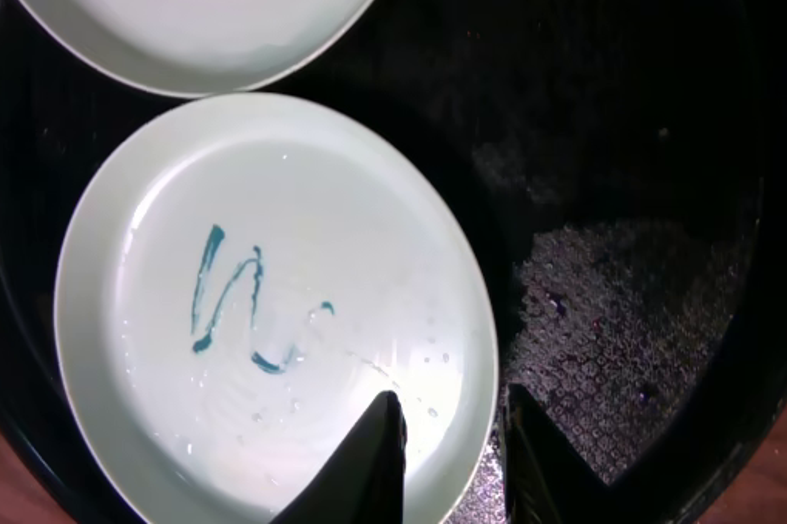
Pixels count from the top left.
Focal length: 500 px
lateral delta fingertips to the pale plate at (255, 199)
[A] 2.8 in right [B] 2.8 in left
B
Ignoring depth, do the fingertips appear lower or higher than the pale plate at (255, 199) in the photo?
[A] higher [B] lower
B
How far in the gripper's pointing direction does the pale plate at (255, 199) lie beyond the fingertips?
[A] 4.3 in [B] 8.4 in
A
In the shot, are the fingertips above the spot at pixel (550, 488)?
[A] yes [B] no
A
